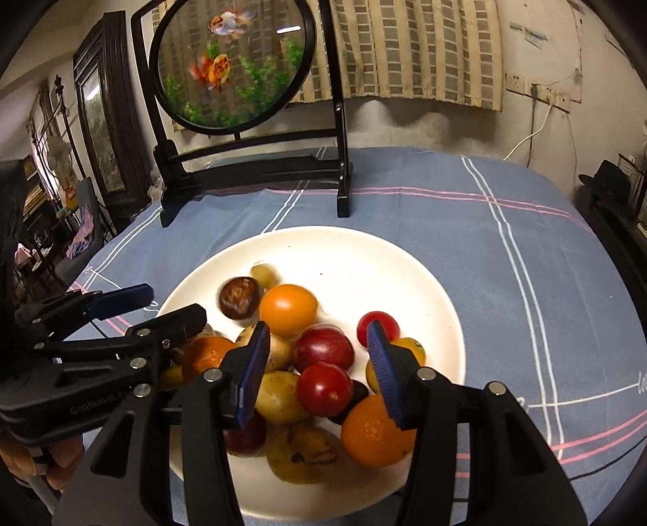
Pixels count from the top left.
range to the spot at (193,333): 6.4 inches.
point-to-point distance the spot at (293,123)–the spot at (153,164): 39.8 inches.
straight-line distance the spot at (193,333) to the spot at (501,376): 9.3 inches.
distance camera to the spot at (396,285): 8.2 inches.
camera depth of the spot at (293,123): 36.7 inches.
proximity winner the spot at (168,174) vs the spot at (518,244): The spot at (518,244).
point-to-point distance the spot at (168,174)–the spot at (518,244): 23.1 inches.
